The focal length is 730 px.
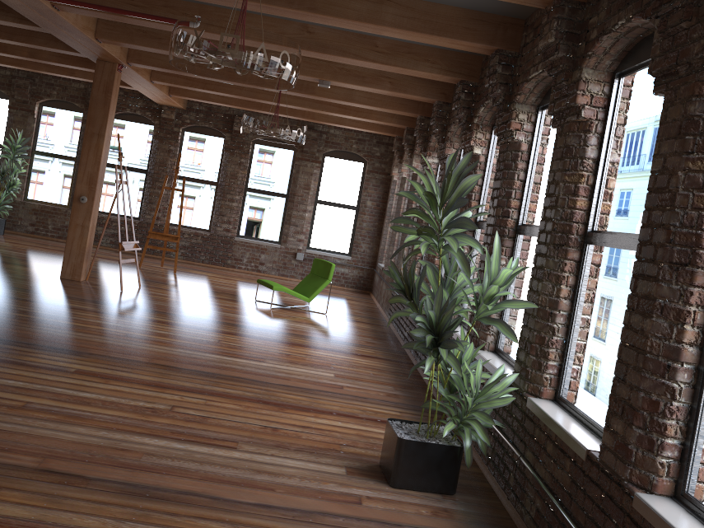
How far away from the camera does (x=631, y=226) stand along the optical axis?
3.86 metres

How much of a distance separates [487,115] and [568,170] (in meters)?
2.79

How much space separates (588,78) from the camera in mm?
4325

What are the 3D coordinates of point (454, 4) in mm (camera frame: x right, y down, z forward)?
(821, -2085, 5768)

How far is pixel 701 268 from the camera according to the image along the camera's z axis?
2.95m

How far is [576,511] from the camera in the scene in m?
3.54

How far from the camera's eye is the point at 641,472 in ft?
10.1

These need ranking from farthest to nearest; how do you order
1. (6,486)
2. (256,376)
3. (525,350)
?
(256,376), (525,350), (6,486)

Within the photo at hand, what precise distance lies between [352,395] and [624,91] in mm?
3554

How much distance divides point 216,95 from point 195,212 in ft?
9.98

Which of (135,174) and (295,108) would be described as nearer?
(295,108)

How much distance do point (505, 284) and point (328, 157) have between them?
36.9 ft

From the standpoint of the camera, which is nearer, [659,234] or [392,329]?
[659,234]

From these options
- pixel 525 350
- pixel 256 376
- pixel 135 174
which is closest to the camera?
pixel 525 350

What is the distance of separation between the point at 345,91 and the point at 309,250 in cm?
549

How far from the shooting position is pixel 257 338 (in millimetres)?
8396

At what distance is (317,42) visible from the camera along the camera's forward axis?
721 cm

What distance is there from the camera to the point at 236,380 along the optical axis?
6.38 metres

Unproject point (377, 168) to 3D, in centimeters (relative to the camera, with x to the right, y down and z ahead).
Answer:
(53, -198, 1505)

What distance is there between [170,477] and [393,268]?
1.77 metres

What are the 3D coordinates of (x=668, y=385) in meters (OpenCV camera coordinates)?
(1.28, 0.49, 3.00)

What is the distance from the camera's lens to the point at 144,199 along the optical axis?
1495cm

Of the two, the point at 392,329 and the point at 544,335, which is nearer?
the point at 544,335
